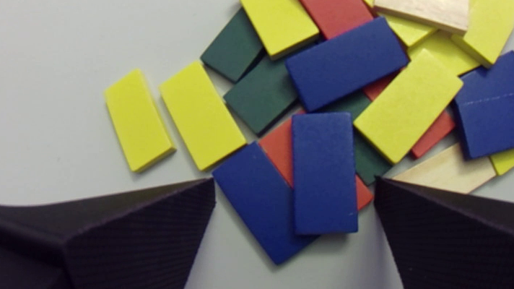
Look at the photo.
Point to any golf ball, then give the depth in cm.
Not in frame.
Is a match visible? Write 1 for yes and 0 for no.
0
